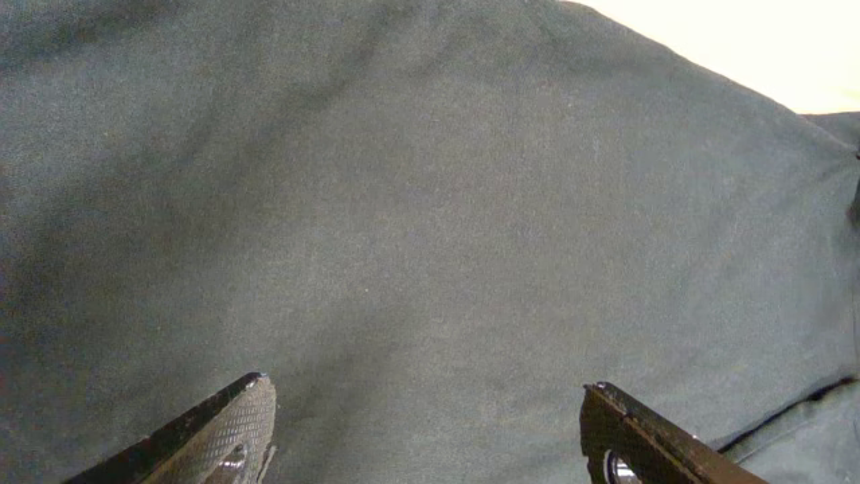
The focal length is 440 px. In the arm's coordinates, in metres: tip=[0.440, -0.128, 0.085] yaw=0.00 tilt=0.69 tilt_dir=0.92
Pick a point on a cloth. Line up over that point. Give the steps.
Cloth: pixel (437, 207)
Where the gripper would land: (327, 340)
Gap right in the picture ≈ 0.049 m
Gap up in the picture ≈ 0.059 m
Picture right, in the arm's axes = (cos(yaw), sin(yaw)) = (cos(0.00), sin(0.00)) = (1.000, 0.000)
Picture up, in the arm's axes = (-sin(yaw), cos(yaw)) = (0.000, 1.000)
Move = gap right × picture right + gap up × picture up = 0.049 × (1.000, 0.000) + 0.059 × (0.000, 1.000) = (0.049, 0.059) m
New position = tip + move = (0.440, -0.128) + (0.049, 0.059) = (0.489, -0.069) m
Distance to move = √(0.049² + 0.059²) = 0.077 m
Lined up already (within 0.02 m)? 0.077 ≥ 0.02, so no
